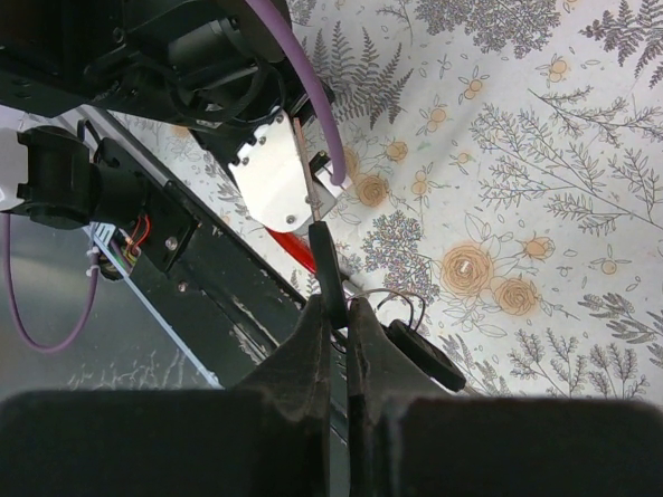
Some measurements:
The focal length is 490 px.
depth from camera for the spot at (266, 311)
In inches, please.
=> 18.2
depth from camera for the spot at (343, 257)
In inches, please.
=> 16.7
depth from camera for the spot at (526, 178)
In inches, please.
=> 13.9
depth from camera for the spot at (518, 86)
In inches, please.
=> 14.2
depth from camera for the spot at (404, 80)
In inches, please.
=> 16.1
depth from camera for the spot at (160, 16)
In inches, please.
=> 8.3
